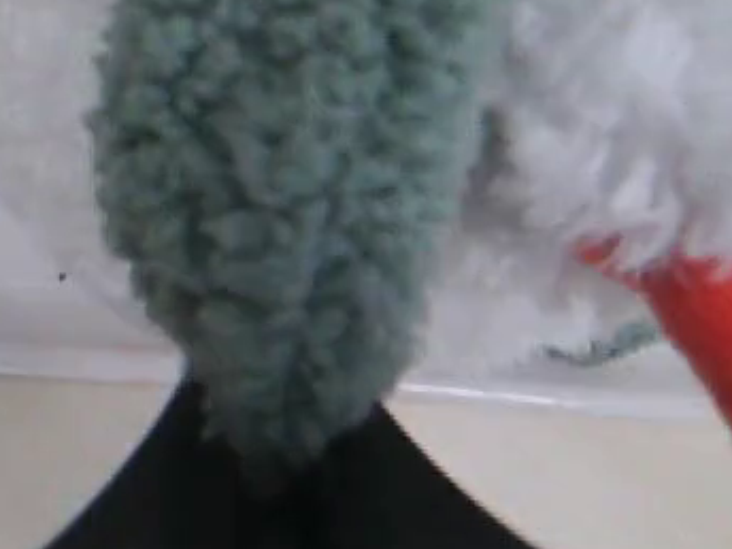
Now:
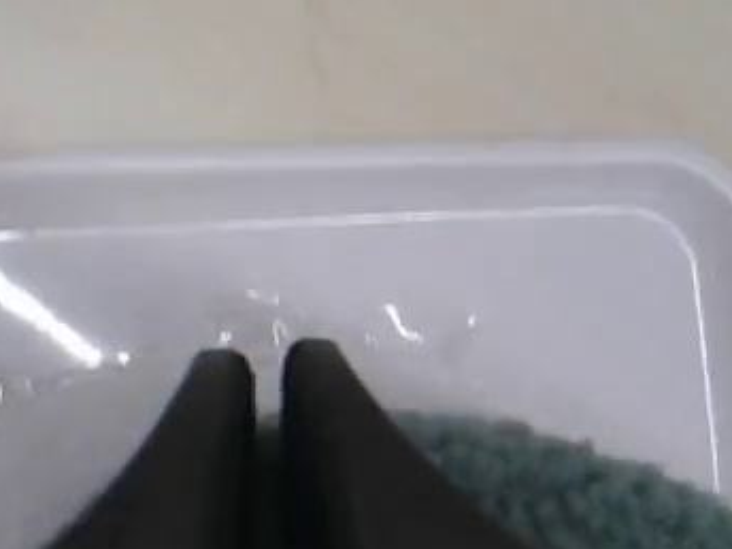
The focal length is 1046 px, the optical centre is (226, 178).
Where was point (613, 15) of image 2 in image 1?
out of view
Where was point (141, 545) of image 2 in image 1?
on the gripper
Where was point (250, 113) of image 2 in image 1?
out of view
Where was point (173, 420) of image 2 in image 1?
on the gripper
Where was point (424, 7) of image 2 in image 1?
out of view
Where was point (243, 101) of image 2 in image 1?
out of view
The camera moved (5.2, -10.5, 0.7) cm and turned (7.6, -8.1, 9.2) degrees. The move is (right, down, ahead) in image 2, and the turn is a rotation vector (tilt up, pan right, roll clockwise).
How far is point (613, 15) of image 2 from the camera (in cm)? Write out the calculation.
Match in image 1: out of view, so can't triangulate
Estimated depth: about 29.0 cm
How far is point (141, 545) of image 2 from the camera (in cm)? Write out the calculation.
Match in image 1: it moves with the camera, so can't triangulate
Estimated depth: about 7.5 cm
